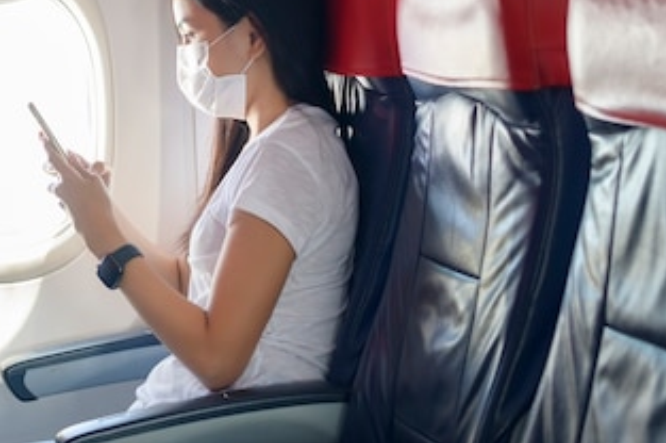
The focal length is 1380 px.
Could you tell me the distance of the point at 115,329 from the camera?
10.8 feet

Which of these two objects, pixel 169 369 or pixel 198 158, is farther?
pixel 198 158

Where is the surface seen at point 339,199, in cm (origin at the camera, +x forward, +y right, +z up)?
(250, 1, 4)

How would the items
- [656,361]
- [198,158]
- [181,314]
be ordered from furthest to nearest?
[198,158]
[181,314]
[656,361]

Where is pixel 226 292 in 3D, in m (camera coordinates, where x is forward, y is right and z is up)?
(2.36, -0.18, -0.12)

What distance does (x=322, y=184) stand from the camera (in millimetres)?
2467

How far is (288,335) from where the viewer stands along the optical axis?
2.55 m

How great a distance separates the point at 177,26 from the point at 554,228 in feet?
4.21

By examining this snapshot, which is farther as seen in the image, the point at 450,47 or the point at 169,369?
the point at 169,369

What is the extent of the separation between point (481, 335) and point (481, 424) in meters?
0.14

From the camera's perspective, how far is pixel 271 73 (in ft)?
8.54

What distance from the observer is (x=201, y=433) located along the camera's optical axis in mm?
2352

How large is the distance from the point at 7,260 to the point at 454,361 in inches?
50.4

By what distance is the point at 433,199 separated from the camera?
7.56 ft

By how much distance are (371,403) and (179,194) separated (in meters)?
1.05

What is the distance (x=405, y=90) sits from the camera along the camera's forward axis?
2465 mm

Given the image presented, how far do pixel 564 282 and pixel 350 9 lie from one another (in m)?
0.79

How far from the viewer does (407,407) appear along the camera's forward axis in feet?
7.52

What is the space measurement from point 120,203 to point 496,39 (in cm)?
146

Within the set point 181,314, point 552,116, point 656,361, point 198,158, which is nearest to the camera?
point 656,361

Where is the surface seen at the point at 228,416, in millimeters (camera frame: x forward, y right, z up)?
(2365, -176, -331)

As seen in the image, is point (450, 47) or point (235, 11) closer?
point (450, 47)

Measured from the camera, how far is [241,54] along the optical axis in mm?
2640
